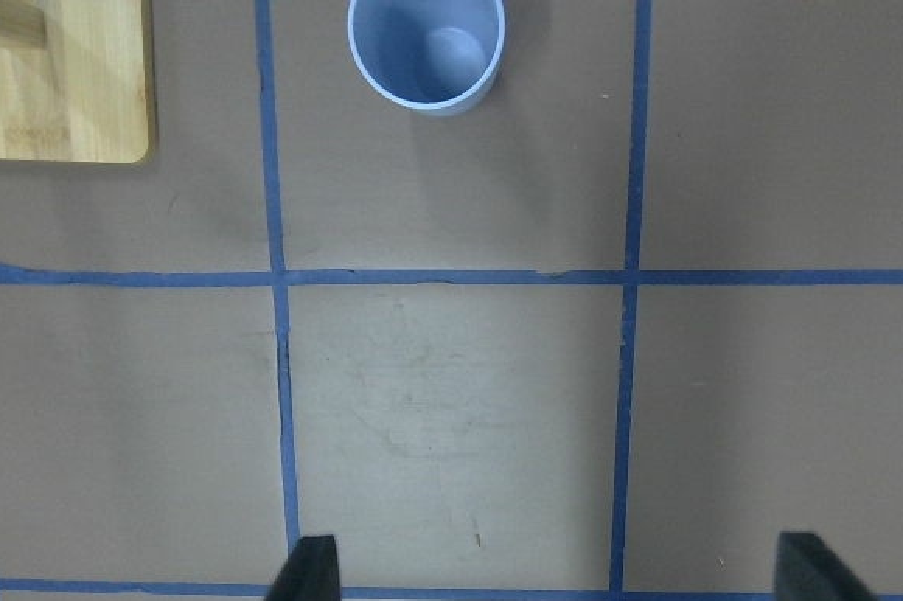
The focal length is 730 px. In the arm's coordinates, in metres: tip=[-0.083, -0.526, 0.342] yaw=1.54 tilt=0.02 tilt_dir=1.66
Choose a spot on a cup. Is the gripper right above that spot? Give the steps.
Cup: pixel (426, 55)
Spot straight below the gripper: (523, 324)
Gap right in the image ≈ -0.059 m
Gap up in the image ≈ 0.173 m
Image right, in the arm's axes = (cos(yaw), sin(yaw)) = (cos(1.54), sin(1.54)) = (0.031, 1.000)
Image up, in the arm's axes = (-sin(yaw), cos(yaw)) = (-1.000, 0.031)
Move = gap right × image right + gap up × image up = -0.059 × (0.031, 1.000) + 0.173 × (-1.000, 0.031) = (-0.175, -0.054) m
Goal = tip + move = (-0.083, -0.526) + (-0.175, -0.054) = (-0.258, -0.580) m
Length of the move = √((-0.175)² + (-0.054)²) = 0.183 m
Lined up (within 0.02 m)? 0.183 ≥ 0.02, so no
